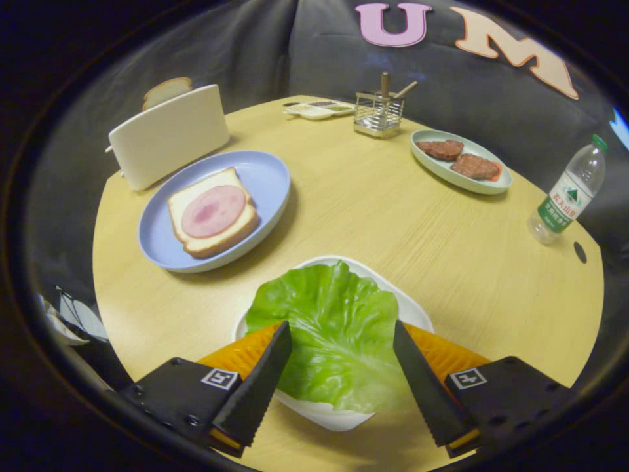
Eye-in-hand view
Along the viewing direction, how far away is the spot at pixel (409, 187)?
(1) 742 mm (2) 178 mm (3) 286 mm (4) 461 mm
(3)
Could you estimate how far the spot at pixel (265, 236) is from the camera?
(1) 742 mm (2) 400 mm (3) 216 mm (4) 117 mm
(3)
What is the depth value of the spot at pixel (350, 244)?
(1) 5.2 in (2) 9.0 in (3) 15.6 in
(2)
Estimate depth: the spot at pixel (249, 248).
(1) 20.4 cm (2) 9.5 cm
(1)
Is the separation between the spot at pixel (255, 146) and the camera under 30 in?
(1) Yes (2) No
(1)
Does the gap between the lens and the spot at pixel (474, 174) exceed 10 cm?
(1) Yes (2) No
(1)
